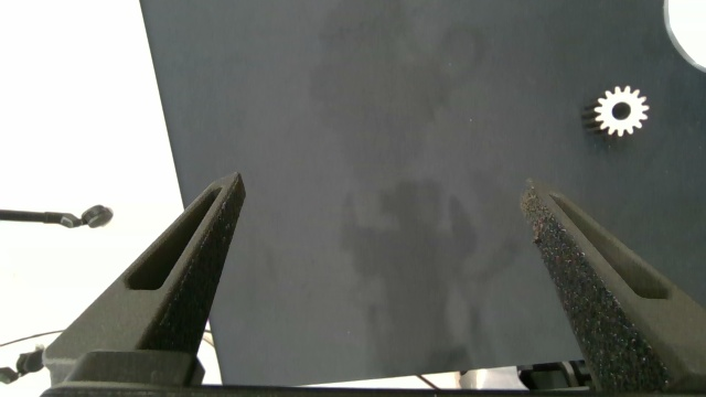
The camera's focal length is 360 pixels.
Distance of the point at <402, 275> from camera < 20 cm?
No.
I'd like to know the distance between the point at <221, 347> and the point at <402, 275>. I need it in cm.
From the point at <221, 347> to the point at <402, 275> it is 22.2 cm.
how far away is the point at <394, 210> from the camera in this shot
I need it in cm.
Seen from the camera, the point at <394, 210> lies at a depth of 36.5 cm.
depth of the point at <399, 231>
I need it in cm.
The range from the camera to the point at <399, 231> is 36.7 cm.
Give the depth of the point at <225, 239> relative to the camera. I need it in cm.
The distance from the camera to the point at <225, 239> is 10.8 cm.
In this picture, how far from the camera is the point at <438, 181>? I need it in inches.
The range from the camera to the point at <438, 181> is 14.0 in.
